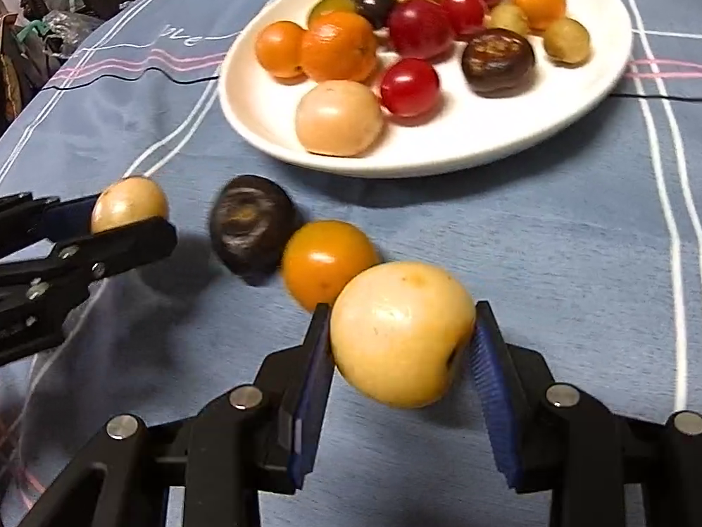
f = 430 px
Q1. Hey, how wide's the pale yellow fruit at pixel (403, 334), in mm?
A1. Probably around 36 mm.

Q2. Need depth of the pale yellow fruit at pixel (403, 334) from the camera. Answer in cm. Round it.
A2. Its depth is about 10 cm.

